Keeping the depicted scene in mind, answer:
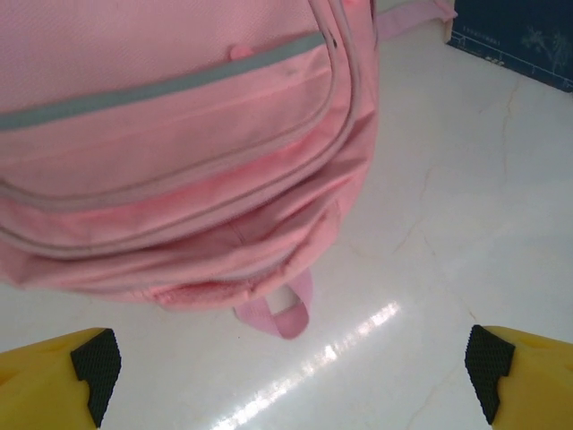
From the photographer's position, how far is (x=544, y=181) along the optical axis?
39.2cm

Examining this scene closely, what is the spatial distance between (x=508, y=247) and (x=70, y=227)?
15.58 inches

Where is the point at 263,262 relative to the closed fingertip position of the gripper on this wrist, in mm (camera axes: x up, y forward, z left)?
(8, 107, 15)

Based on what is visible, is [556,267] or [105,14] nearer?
[105,14]

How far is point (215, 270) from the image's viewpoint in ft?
0.631

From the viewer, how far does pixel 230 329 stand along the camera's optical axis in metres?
0.270

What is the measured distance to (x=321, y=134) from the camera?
240 mm

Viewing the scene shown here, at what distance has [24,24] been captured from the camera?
0.191 meters

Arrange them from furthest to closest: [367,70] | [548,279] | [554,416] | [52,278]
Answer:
[548,279] > [367,70] > [52,278] > [554,416]

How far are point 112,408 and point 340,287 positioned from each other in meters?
0.192

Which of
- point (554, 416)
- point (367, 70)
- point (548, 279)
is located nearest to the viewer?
point (554, 416)

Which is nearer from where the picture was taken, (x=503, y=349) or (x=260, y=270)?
(x=503, y=349)

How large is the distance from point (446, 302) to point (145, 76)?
31.7cm

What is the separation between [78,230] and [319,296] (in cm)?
18.6

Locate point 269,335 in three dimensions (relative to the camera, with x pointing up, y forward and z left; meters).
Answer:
(-0.096, 0.280, 0.014)

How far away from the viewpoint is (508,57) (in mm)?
379

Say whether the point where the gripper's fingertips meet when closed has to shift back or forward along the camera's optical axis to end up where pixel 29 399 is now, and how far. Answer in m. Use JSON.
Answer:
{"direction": "back", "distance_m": 0.029}

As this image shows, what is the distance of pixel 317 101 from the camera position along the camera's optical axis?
0.228 m

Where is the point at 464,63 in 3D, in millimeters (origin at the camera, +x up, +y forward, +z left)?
(159, 367, -186)

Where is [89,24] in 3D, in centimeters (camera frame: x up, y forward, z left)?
(10.9, 20.0, 11.4)

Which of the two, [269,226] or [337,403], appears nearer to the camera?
[269,226]

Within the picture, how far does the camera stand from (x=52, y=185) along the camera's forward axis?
184 mm

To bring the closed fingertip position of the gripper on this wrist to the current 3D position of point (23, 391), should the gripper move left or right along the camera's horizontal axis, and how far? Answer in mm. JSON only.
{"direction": "left", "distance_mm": 49}

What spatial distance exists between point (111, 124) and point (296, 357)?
0.217 m

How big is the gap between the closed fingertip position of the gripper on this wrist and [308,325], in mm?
206

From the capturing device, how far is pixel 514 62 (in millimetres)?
382

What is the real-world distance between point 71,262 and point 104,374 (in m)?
0.126
